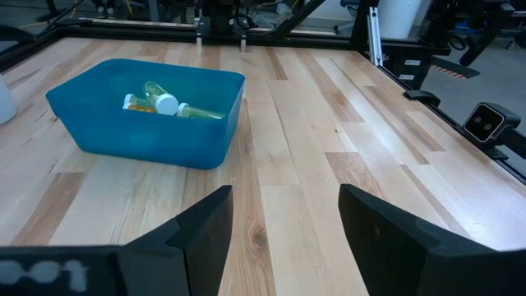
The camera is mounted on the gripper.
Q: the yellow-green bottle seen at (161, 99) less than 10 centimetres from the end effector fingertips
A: Nope
